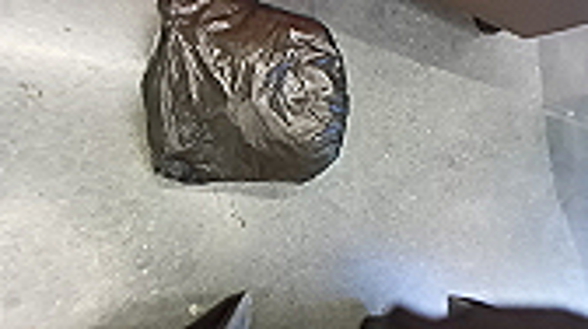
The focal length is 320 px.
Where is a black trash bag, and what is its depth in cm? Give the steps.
Position in the image: (246, 85)
Endpoints: (145, 91), (344, 91)
Apparent span = 344 - 145 = 199 px
Real span ≈ 28.9 cm
Distance = focal length * real span / apparent span = 320 * 28.9 / 199 = 46.5 cm
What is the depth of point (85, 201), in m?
0.50
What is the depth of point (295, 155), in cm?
49.3
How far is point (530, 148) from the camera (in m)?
1.24
